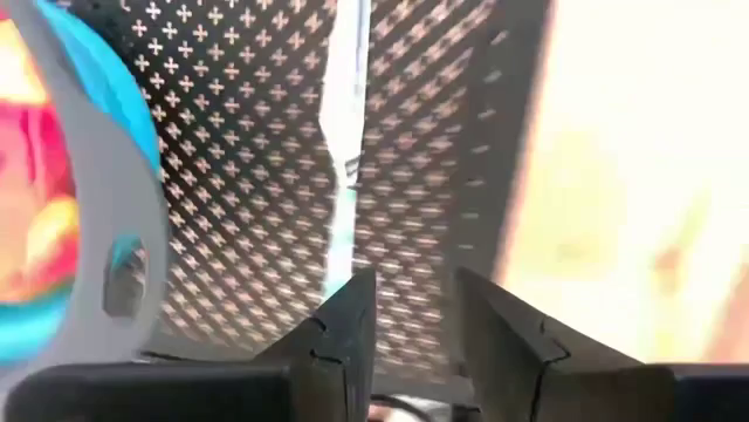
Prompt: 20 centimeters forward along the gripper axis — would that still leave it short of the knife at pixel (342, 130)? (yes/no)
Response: no

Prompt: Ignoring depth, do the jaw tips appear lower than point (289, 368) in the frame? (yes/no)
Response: no

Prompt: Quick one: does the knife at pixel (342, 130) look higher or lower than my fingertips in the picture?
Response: higher

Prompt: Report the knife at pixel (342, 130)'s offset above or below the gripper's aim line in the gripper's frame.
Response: 3.2 centimeters up

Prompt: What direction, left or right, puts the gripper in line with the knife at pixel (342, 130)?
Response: left

